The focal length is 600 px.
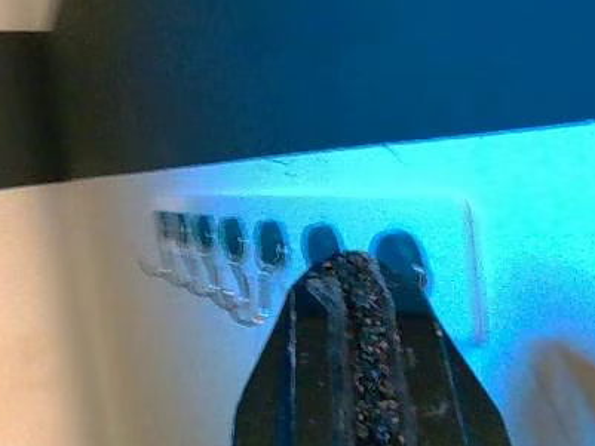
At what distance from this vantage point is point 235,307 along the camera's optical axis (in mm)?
235

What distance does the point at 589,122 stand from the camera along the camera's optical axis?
9.8 centimetres

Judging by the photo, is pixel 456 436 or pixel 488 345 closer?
pixel 456 436

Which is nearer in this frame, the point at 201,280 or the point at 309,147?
the point at 309,147

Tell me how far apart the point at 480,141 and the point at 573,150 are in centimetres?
2.0

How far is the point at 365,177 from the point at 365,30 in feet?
0.118

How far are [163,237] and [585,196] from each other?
254 mm

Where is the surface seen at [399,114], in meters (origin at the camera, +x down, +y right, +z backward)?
(-0.025, 0.023, -0.138)

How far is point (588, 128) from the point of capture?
98mm

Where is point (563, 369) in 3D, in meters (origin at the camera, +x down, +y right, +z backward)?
(0.026, 0.048, -0.110)

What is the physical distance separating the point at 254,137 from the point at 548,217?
0.122 meters

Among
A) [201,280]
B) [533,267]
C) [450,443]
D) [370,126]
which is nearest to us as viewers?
[450,443]

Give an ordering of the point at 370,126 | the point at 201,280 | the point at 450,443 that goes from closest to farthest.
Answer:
the point at 450,443 → the point at 370,126 → the point at 201,280

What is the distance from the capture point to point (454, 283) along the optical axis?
128 mm

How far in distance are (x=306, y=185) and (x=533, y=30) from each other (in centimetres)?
8.9

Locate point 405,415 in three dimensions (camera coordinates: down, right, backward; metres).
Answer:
(0.023, 0.013, -0.072)

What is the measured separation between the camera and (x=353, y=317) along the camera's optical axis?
84 mm

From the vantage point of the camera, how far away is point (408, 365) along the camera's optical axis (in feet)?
0.254

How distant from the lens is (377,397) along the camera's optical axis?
7.3 centimetres

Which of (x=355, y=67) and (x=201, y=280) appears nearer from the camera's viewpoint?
(x=355, y=67)

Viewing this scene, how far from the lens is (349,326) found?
3.24 inches

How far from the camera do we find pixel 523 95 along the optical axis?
0.354 feet
